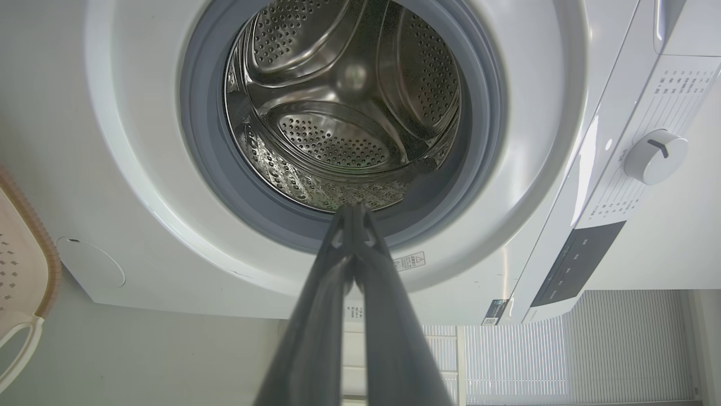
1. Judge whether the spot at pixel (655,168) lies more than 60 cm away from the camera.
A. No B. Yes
A
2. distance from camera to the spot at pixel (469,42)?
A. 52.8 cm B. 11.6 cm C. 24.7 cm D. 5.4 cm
C
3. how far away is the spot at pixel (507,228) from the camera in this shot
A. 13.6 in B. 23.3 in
A
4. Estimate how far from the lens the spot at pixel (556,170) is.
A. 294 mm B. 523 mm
A
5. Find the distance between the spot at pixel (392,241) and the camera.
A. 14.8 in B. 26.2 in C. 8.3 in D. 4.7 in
A
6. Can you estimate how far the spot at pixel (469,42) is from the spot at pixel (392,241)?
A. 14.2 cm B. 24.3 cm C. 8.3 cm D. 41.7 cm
B
